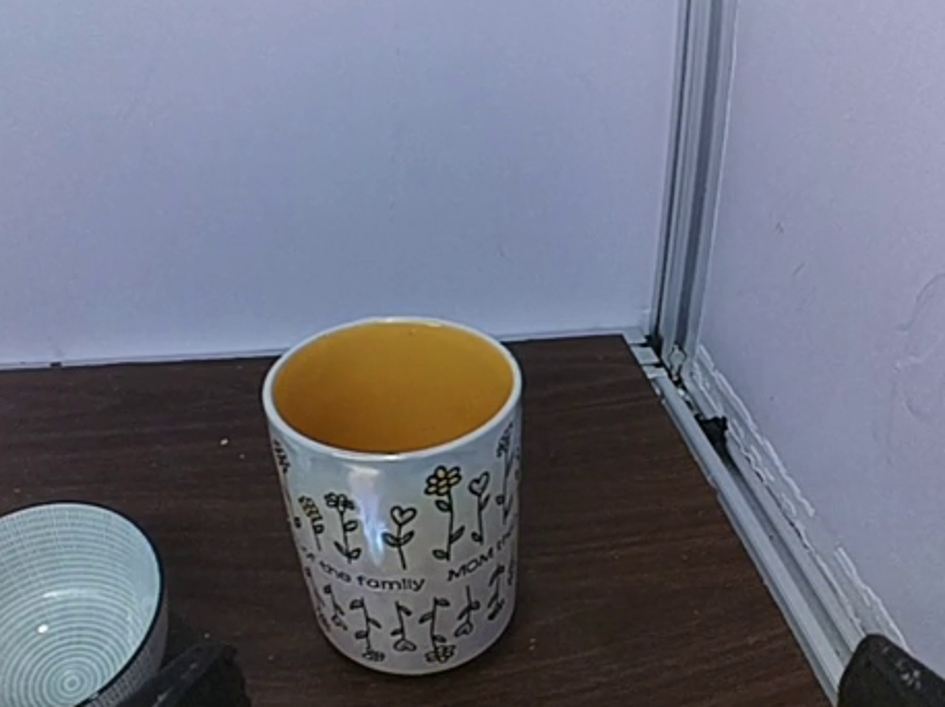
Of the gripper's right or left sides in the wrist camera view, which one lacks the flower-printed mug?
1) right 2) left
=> 1)
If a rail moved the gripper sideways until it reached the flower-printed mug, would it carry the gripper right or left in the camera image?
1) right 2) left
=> 2)
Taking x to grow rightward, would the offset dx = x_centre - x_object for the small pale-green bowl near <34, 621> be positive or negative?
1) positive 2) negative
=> 1)
